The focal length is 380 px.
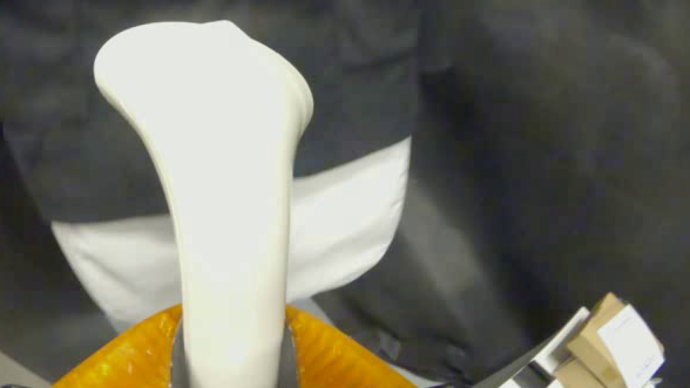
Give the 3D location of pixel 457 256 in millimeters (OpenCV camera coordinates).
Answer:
(277, 173, 878)

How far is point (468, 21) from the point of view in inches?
21.55

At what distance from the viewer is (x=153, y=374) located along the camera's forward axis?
85 mm

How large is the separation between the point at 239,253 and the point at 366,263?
0.940 feet

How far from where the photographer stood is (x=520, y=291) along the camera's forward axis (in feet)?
2.574

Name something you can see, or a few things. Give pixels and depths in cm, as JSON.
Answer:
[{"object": "white shirt", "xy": [347, 220], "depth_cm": 34.1}]

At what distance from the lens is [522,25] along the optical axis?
1.601 feet

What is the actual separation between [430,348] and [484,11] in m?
1.010

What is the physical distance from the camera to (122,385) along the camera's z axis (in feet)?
0.248

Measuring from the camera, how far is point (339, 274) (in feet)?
1.225

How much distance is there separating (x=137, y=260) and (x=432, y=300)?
34.34 inches

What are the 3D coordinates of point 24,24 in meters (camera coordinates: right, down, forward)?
(-0.177, -0.111, 0.135)

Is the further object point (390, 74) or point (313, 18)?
point (390, 74)

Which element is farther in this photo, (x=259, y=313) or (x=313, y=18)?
(x=313, y=18)

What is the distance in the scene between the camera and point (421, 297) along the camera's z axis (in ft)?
3.253

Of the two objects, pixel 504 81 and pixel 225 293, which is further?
pixel 504 81

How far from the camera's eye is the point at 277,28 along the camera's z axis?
0.230 m

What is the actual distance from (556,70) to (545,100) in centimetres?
6.1
